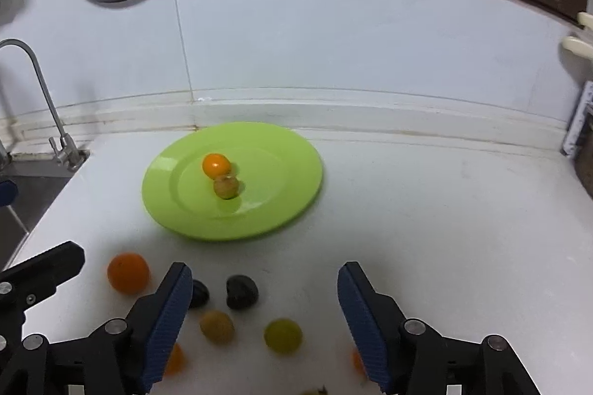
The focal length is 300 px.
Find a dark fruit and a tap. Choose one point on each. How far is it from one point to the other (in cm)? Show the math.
Dark fruit: pixel (242, 290), depth ≈ 23.3 cm
Tap: pixel (68, 155), depth ≈ 43.2 cm
Gap across the image ≈ 34.2 cm
Depth gap = 43.2 - 23.3 = 19.9 cm
Straight-line distance = sqrt(gap across the image^2 + depth gap^2) = sqrt(34.2^2 + 19.9^2) = 39.6 cm
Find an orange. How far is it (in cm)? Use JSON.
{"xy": [128, 270], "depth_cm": 24.3}
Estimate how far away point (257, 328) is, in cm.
22.9
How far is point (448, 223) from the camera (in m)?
0.294
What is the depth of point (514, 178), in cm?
33.9
